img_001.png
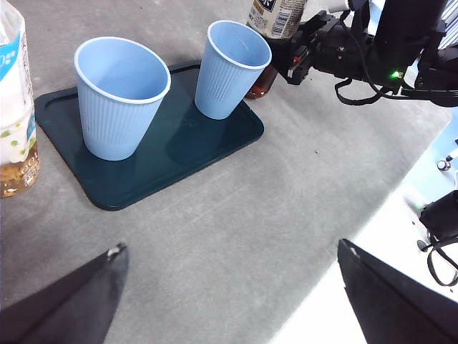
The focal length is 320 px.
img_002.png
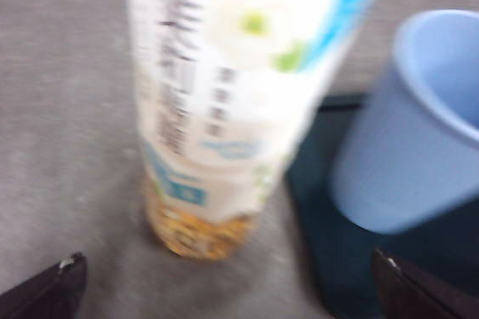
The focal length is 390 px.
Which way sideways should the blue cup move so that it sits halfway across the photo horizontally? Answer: left
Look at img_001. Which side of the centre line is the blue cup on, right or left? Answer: left
